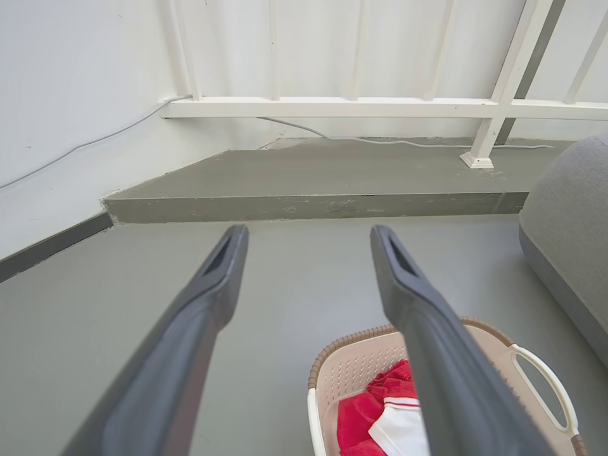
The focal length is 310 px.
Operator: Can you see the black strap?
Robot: No
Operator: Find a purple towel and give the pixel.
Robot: Not in this picture
